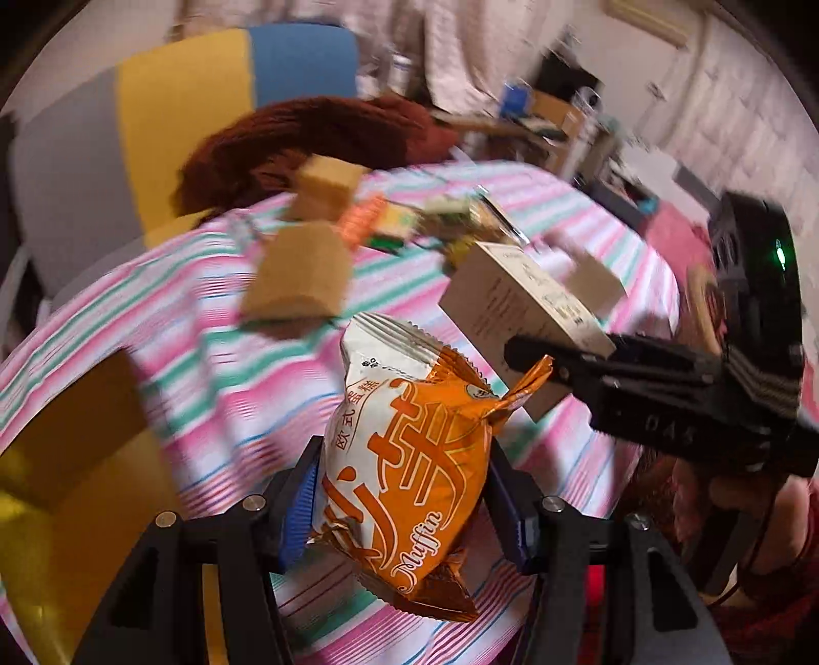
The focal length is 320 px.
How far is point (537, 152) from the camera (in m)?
1.64
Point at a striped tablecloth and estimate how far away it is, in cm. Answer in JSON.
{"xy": [215, 358], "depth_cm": 22.3}
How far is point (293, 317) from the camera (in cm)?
25.8
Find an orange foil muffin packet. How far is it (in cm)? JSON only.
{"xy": [404, 475], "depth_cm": 8.6}
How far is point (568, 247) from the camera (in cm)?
38.9
